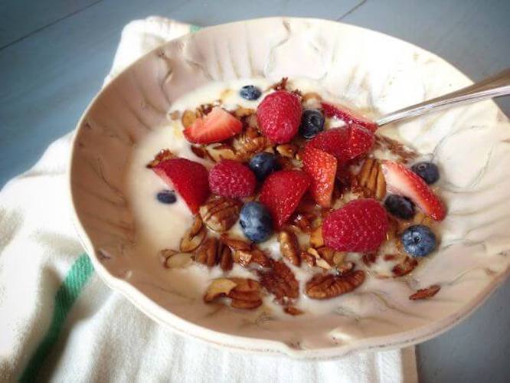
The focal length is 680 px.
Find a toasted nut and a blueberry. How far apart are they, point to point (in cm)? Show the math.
Toasted nut: pixel (333, 284), depth ≈ 23.8 cm
Blueberry: pixel (256, 222), depth ≈ 24.0 cm
Offset in the image plane ≈ 3.5 cm
Depth offset = 24.0 − 23.8 = 0.2 cm
Straight-line distance = √(offset in the image plane² + depth offset²) = √(3.5² + 0.2²) = 3.5 cm
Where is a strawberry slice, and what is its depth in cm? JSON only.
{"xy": [413, 189], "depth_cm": 25.6}
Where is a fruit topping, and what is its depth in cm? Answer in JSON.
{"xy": [344, 142], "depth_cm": 26.8}
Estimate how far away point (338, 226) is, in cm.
23.7
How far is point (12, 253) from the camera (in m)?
0.262
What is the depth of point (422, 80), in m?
0.292
